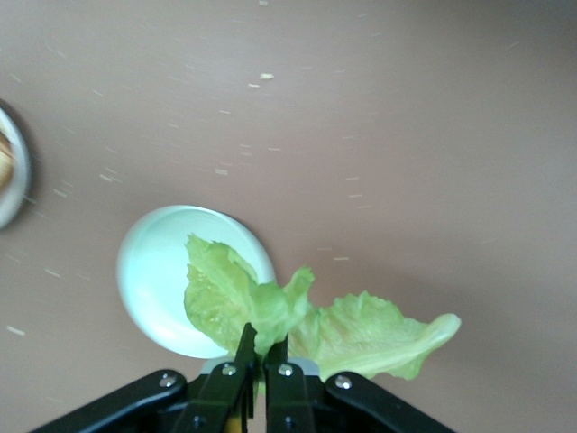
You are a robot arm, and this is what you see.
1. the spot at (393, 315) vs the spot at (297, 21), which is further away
The spot at (297, 21).
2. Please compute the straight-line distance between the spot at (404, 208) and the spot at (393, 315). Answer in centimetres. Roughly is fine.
23 centimetres.
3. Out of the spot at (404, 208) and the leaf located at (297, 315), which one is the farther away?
The spot at (404, 208).
